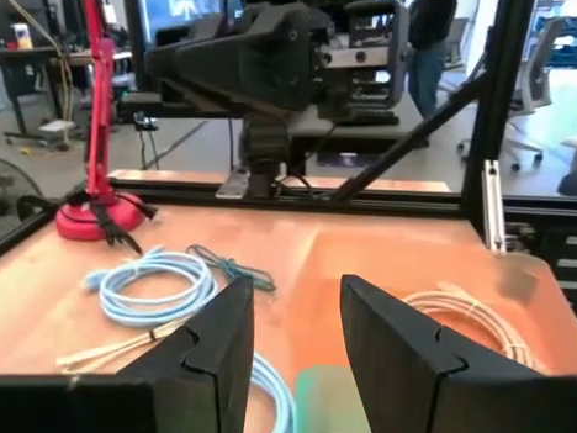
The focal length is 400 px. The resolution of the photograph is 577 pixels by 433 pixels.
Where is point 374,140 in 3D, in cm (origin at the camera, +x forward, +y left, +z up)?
(105.2, -21.8, 19.7)

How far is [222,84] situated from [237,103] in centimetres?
1.5

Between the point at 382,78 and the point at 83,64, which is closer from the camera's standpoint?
the point at 382,78

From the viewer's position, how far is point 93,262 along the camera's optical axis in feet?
1.91

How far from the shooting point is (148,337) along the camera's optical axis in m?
0.43

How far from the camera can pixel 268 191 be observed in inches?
30.17

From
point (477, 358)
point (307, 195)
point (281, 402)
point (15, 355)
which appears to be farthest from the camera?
point (307, 195)

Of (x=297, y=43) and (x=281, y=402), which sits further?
(x=281, y=402)

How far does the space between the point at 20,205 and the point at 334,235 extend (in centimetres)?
60.8

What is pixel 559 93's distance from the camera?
4.62 meters

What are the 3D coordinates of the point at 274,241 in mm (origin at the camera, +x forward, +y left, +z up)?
(655, 25, -41)

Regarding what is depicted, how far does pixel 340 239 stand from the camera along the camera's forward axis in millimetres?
542

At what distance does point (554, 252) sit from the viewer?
2.415ft

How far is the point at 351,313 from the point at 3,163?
2.69 meters

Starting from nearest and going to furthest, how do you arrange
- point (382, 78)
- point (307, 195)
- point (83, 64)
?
point (382, 78) < point (307, 195) < point (83, 64)

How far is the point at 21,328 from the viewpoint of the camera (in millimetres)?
447

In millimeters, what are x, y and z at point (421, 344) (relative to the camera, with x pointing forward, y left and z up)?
(69, -22, -22)

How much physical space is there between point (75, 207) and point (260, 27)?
1.960 feet

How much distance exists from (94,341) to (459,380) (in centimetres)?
46.4

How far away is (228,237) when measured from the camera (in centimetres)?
66.6

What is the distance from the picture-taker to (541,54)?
3595 millimetres

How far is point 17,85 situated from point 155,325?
5.09 metres
